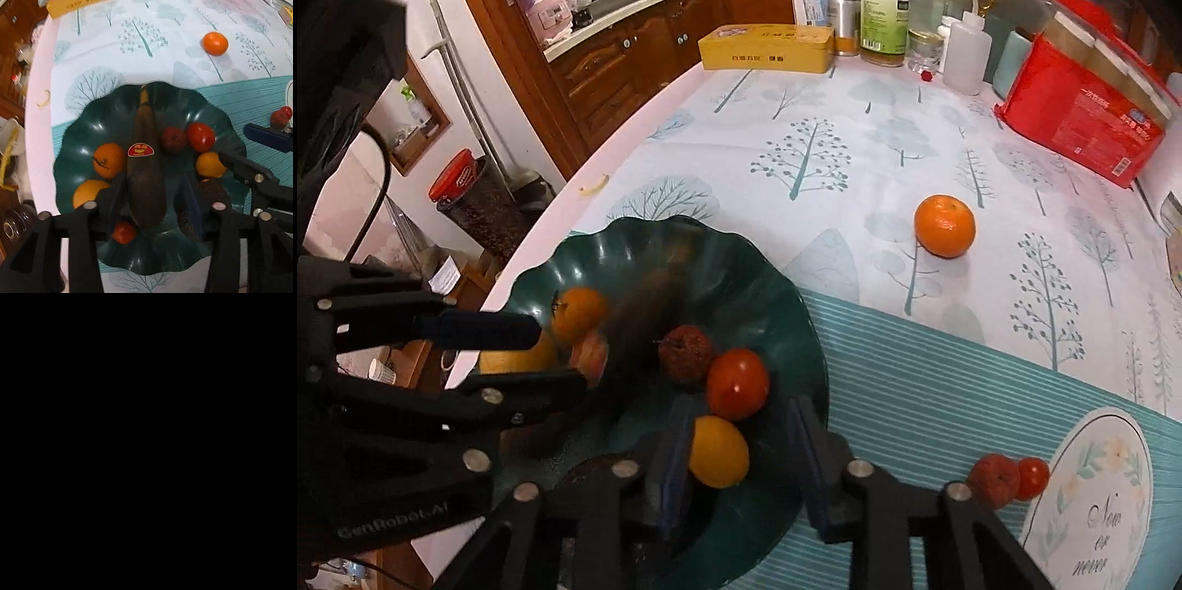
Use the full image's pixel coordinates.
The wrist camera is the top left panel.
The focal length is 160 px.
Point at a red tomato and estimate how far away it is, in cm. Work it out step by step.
Position in the image: (201, 137)
Edges: (190, 146), (210, 126)
Apparent span = sqrt((210 - 190)^2 + (146 - 126)^2) = 28 px
True span: about 3.2 cm
Depth = focal length * true span / apparent span = 160 * 3.2 / 28 = 18.3 cm
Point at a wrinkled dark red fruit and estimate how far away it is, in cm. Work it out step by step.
Position in the image: (174, 139)
Edges: (171, 126), (177, 152)
Apparent span = sqrt((177 - 171)^2 + (152 - 126)^2) = 27 px
True span: about 2.9 cm
Depth = focal length * true span / apparent span = 160 * 2.9 / 27 = 17.2 cm
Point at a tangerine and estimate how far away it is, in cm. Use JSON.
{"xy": [108, 159], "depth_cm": 16.1}
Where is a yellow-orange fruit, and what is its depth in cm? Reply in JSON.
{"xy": [209, 164], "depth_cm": 16.7}
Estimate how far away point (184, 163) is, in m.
0.19
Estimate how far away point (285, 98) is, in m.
0.23
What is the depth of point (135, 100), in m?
0.20
